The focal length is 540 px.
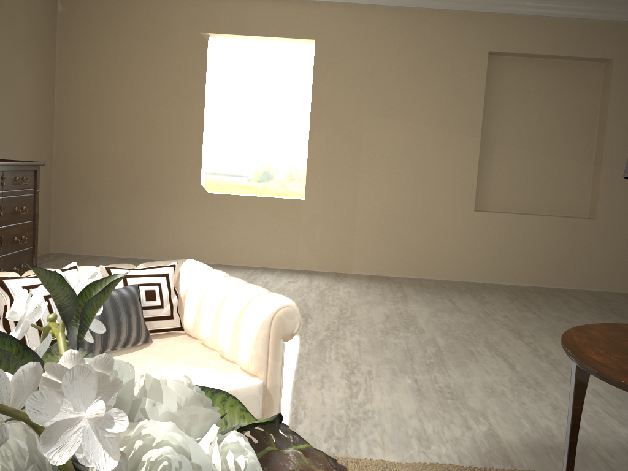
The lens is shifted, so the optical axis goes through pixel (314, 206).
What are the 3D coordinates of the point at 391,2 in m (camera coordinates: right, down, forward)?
(0.64, -1.67, 4.46)

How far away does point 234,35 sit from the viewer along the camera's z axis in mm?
4566

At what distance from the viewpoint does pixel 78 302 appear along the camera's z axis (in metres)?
0.50

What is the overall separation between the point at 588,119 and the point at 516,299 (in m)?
1.77

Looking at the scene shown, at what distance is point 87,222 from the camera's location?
4.67 metres

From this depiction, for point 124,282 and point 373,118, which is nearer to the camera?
point 124,282

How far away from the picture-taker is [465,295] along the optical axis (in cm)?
413

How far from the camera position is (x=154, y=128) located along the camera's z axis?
460 cm

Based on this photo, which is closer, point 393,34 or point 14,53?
point 14,53

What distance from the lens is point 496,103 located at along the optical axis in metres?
4.68

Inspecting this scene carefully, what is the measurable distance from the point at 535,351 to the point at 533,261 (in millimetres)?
1888

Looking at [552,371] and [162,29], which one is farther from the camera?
[162,29]

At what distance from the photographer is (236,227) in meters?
4.66

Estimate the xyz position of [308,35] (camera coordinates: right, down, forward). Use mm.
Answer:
(-48, -1418, 4516)

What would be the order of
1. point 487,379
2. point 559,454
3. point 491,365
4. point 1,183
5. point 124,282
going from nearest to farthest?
point 124,282, point 559,454, point 487,379, point 491,365, point 1,183

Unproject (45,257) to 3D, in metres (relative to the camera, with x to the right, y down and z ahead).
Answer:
(-2.22, 0.42, 4.49)

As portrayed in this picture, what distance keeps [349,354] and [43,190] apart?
3162 mm

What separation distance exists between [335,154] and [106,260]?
2.11 metres

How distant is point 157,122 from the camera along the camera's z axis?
4.60m

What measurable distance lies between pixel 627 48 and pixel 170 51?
379 centimetres

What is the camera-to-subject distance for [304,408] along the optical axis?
2.05 m

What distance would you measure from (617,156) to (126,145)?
13.6ft

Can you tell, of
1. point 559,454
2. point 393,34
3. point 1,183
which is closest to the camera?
point 559,454
